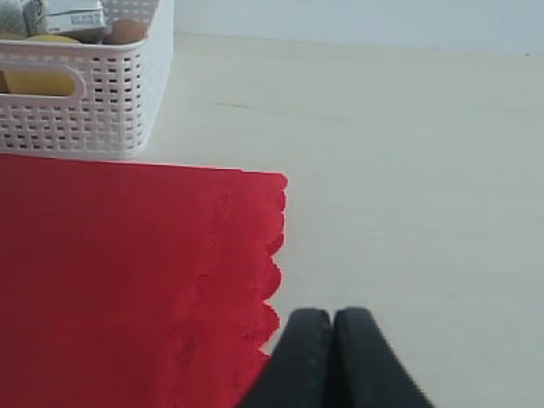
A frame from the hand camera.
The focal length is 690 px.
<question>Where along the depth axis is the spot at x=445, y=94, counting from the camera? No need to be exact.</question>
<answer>60 centimeters.</answer>
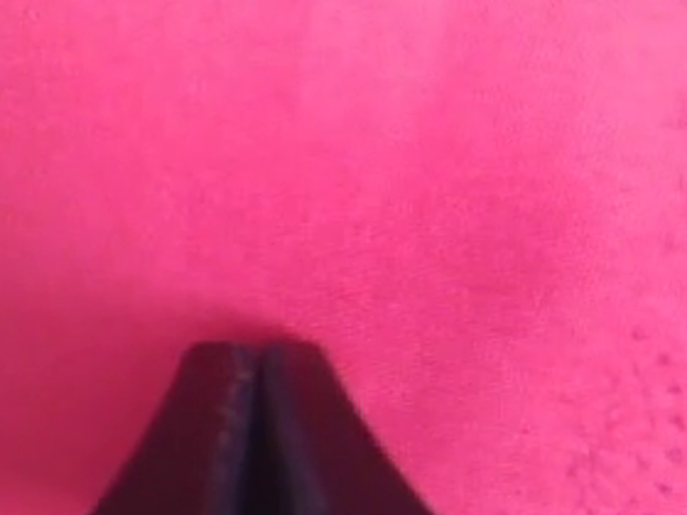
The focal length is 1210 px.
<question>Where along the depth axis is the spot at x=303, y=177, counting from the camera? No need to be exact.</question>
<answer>11 centimeters.</answer>
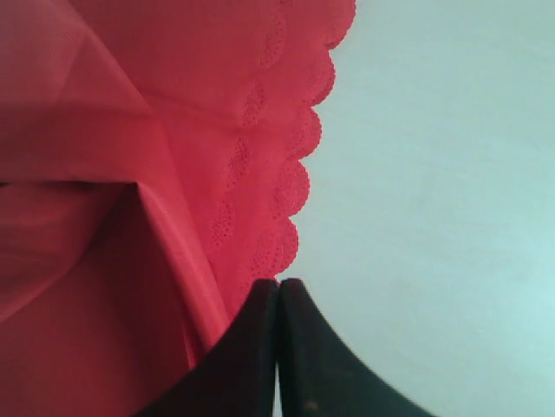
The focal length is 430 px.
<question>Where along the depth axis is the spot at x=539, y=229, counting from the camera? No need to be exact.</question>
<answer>28 centimeters.</answer>
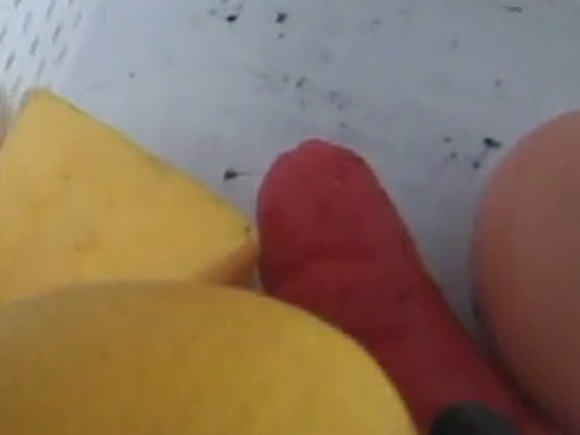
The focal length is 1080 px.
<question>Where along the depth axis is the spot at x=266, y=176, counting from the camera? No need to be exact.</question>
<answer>20 centimeters.</answer>
